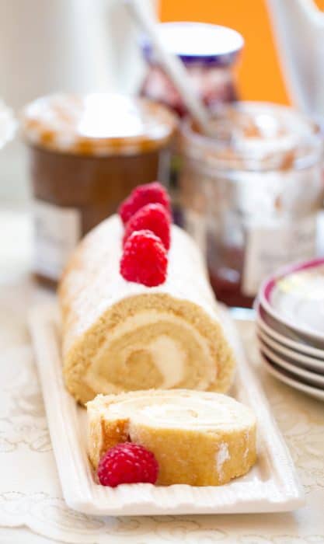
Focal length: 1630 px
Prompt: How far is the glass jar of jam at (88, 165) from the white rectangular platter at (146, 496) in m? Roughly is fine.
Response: 0.24 metres

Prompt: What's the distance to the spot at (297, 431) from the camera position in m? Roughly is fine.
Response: 0.75 metres

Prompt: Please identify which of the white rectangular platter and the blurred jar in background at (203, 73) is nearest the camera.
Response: the white rectangular platter

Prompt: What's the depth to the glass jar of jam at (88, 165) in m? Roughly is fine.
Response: 0.85 metres

